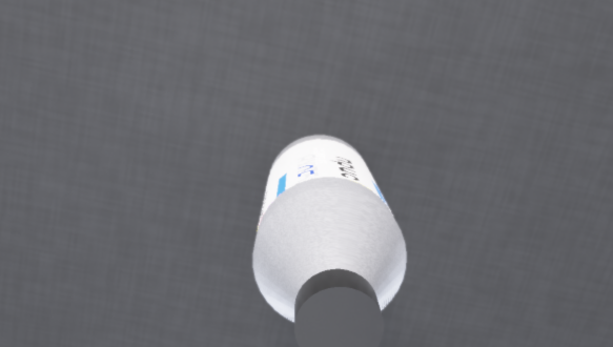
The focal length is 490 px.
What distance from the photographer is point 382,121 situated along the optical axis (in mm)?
317

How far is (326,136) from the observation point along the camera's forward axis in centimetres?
31.7

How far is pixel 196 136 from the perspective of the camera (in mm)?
317

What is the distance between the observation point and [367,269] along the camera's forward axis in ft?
0.61

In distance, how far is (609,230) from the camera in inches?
13.36

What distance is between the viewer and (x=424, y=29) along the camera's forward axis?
0.30 m

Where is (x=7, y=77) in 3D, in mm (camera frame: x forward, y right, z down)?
(306, -186, -60)

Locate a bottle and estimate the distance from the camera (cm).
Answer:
(328, 249), 18.6 cm

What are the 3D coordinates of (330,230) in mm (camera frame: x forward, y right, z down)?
(191, 9, 22)

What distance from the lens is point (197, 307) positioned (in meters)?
0.35

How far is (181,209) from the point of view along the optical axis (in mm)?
330
